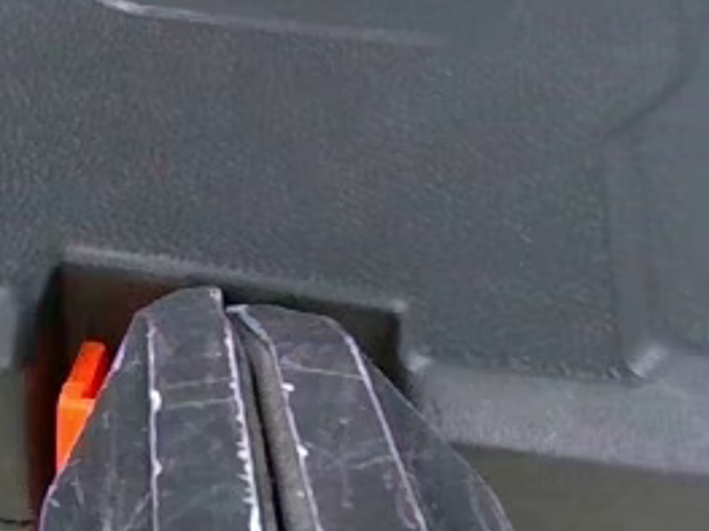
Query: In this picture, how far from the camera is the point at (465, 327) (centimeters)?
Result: approx. 10.7 centimeters
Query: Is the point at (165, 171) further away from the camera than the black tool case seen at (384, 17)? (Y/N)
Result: N
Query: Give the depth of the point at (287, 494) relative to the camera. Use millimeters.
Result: approx. 69 millimeters
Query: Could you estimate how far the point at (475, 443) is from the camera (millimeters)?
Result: approx. 101 millimeters
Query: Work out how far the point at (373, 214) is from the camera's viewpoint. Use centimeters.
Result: approx. 11.7 centimeters
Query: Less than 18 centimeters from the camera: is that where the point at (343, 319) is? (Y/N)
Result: Y
